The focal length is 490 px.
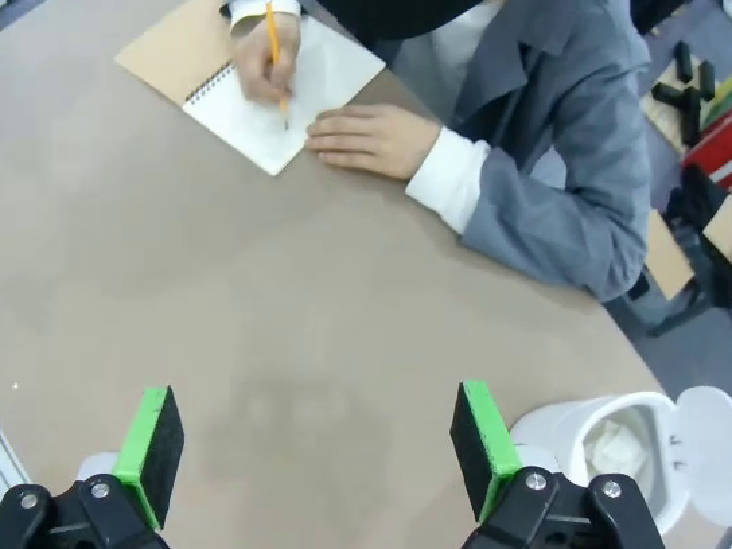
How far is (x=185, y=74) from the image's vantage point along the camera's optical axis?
0.525 meters

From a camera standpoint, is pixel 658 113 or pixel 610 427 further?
pixel 658 113

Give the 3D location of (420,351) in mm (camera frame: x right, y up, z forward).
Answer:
(54, -76, 474)

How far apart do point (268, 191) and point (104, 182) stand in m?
0.186

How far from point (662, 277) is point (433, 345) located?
924mm

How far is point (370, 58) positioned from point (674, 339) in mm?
1532

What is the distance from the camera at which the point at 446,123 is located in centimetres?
69.8

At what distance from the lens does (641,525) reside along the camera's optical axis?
0.077m

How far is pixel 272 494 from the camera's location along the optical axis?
1.361 ft

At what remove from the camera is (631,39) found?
0.398 meters

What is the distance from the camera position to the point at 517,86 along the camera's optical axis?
19.62 inches

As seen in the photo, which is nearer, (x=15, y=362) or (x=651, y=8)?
(x=15, y=362)

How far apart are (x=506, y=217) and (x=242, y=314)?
28.1 cm

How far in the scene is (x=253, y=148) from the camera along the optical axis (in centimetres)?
50.9

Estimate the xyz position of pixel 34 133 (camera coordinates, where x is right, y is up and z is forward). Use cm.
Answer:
(-40.0, 17.1, 47.8)

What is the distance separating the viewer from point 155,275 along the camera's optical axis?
456mm

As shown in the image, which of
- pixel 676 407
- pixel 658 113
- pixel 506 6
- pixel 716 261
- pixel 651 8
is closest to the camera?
pixel 676 407
